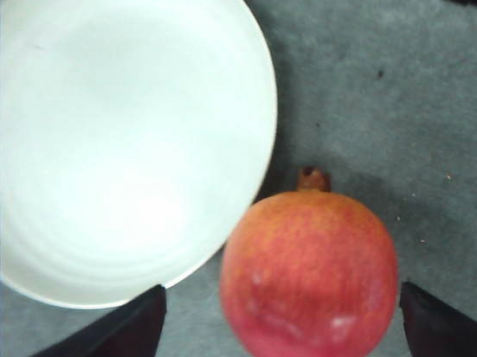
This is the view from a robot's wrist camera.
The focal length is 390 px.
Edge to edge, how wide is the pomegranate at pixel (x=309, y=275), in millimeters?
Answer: 71 millimeters
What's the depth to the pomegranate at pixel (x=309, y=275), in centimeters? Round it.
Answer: 14 centimeters
